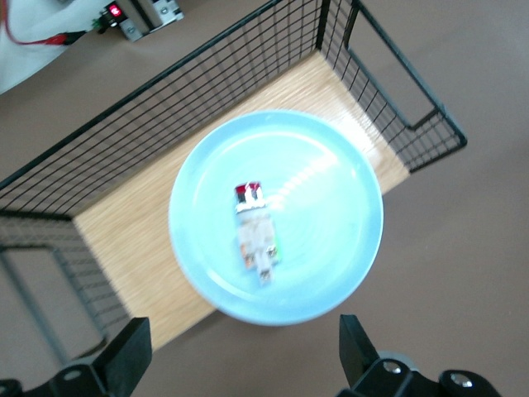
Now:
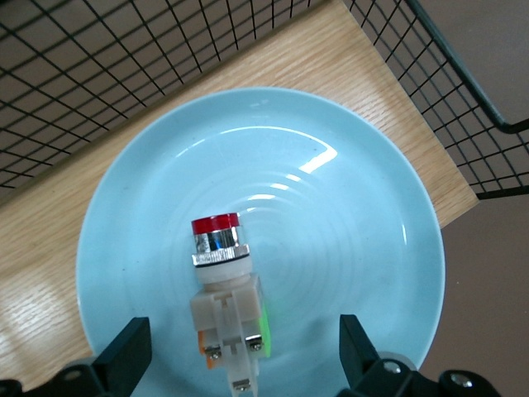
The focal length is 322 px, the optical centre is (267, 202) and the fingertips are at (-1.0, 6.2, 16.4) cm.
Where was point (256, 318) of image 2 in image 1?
[272, 237]
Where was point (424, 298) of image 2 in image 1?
[372, 235]
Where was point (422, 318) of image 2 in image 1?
[370, 247]
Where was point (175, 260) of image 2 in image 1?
[224, 212]
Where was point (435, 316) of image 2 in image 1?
[376, 245]
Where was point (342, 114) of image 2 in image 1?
[320, 124]
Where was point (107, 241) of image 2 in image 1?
[185, 202]
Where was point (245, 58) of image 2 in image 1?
[261, 92]
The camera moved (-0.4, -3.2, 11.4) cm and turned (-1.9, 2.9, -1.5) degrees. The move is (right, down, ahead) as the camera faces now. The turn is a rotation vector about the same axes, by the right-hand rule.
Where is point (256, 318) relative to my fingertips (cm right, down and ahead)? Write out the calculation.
In image 1: (272, 237)
Lens distortion: small
Corrected for the turn = (272, 237) rotated by (1.9, -2.9, 1.5) degrees = (255, 226)
Shift in y = 226 - 318 = -92 px
Pixels from centre = 226 - 202 = 24 px
Depth = (focal length * move down - pixels from centre * move ahead) / shift = (322 * (-3.2) - 24 * 11.4) / (-92) = (-1030.4 - 273.6) / (-92) = -1304 / (-92) = 14.2 cm
Right of the camera = (x - centre x) * depth / focal length = (256 - 267) * 14.2 / 322 = -0.5 cm
Down from the camera = (y - centre y) * depth / focal length = (318 - 202) * 14.2 / 322 = 5.1 cm
From the fingertips = (right, down, depth) - fingertips = (-0.5, 5.1, 14.2) - (-1.0, 6.2, 16.4) = (0.5, -1.1, -2.2) cm
If I closed now, would that point be between the fingertips? maybe
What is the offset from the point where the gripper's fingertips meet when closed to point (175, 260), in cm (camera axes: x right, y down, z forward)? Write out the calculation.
In image 1: (224, 212)
Lens distortion: small
Corrected for the turn = (224, 212) rotated by (1.9, -2.9, 1.5) degrees = (207, 200)
Shift in y = 200 - 260 = -60 px
Pixels from centre = 200 - 202 = -2 px
Depth = (focal length * move down - pixels from centre * move ahead) / shift = (322 * (-3.2) - (-2) * 11.4) / (-60) = (-1030.4 - (-22.8)) / (-60) = -1007.6 / (-60) = 16.8 cm
Right of the camera = (x - centre x) * depth / focal length = (175 - 267) * 16.8 / 322 = -4.8 cm
Down from the camera = (y - centre y) * depth / focal length = (260 - 202) * 16.8 / 322 = 3.0 cm
From the fingertips = (right, down, depth) - fingertips = (-4.8, 3.0, 16.8) - (-1.0, 6.2, 16.4) = (-3.8, -3.2, 0.4) cm
If I closed now, would that point be between the fingertips? no
